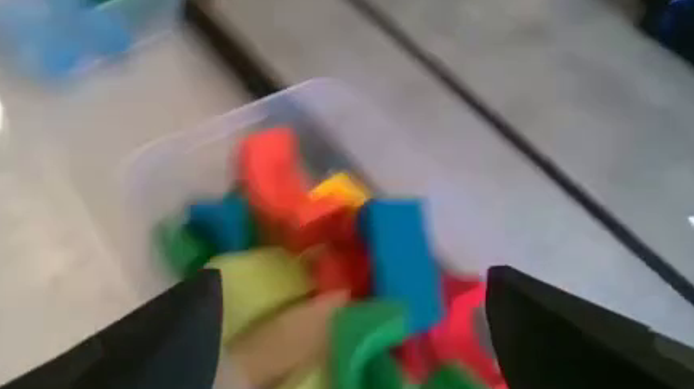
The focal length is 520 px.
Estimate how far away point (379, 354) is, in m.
0.218
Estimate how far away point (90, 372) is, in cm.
6.3
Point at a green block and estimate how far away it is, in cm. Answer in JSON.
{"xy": [265, 280], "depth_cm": 24.9}
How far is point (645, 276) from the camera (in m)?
1.477
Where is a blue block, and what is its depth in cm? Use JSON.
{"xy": [390, 220], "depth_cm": 25.6}
